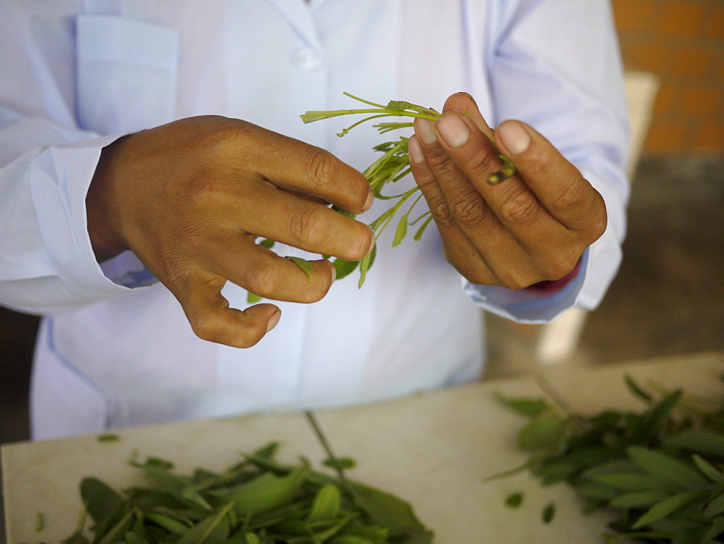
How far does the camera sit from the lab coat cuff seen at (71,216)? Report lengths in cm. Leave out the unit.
49.3
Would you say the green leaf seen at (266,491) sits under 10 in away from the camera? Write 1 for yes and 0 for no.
0
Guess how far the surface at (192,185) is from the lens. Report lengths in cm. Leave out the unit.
43.6
